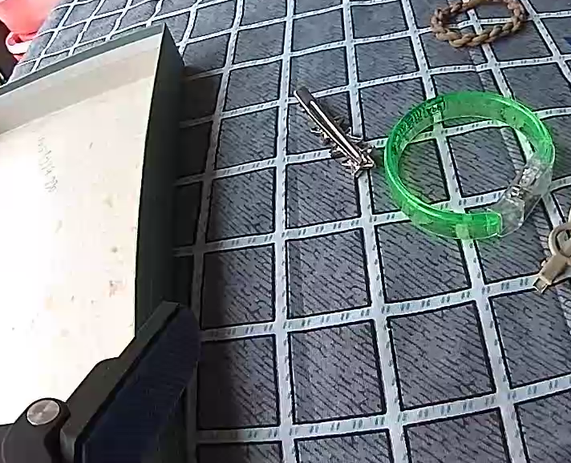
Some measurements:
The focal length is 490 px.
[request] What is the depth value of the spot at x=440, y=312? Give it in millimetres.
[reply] Somewhere near 180 millimetres.
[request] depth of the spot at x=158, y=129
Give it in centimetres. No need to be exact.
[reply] The depth is 24 centimetres.
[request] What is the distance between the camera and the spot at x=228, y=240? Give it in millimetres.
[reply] Somewhere near 227 millimetres.
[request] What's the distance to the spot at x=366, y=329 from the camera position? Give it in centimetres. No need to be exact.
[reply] Roughly 18 centimetres.
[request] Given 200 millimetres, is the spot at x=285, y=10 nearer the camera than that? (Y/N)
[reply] N
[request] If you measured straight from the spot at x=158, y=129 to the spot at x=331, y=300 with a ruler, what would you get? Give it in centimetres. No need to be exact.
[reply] Best guess: 12 centimetres.
